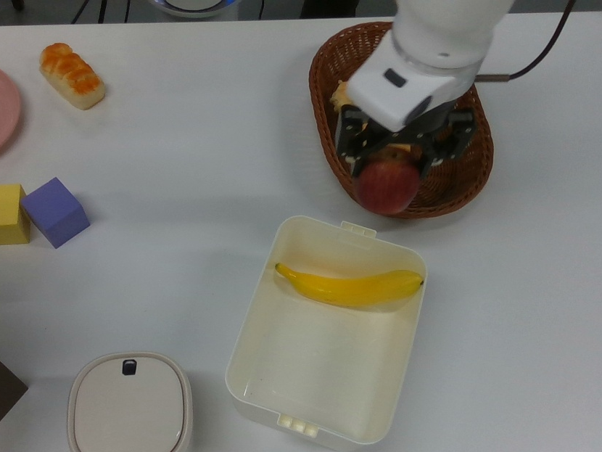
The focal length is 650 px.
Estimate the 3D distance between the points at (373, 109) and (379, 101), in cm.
0.9
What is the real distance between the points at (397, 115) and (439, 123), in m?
0.100
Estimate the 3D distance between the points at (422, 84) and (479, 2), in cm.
8.7
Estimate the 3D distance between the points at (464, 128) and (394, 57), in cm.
15.0
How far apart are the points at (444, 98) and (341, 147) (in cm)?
15.1
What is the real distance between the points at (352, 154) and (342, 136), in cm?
4.4
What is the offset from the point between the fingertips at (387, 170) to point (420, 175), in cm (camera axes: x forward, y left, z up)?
-0.7, -3.7, -0.7
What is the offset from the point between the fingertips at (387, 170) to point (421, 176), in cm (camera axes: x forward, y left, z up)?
-1.0, -3.8, -0.8
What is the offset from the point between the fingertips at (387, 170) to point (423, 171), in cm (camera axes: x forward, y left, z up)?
-2.0, -3.7, -0.4
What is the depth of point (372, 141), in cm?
71.4
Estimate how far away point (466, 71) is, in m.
0.566
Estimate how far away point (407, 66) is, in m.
0.571
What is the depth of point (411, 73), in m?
0.569
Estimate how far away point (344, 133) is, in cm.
69.6
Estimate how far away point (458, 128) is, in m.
0.692
